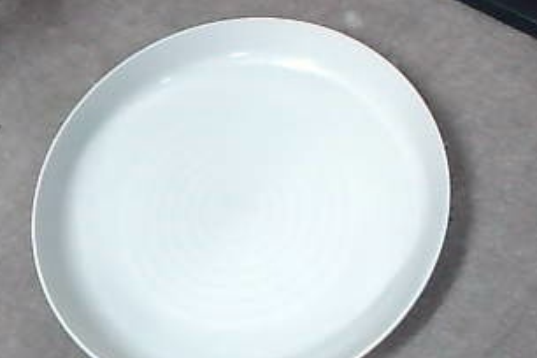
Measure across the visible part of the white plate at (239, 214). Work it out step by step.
True size ≈ 18.5 cm
Edges: (51, 305), (431, 115)
Apparent size = √((431 - 51)² + (305 - 115)²) = 425 px
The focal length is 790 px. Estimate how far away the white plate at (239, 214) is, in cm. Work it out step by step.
Depth = focal length · true size / apparent size = 790 · 18.5 / 425 = 34.4 cm
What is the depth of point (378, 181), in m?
0.348
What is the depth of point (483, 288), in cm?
32.4
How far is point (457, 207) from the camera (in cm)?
33.9
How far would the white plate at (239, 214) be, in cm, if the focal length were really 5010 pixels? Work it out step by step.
Depth = focal length · true size / apparent size = 5010 · 18.5 / 425 = 218.1 cm
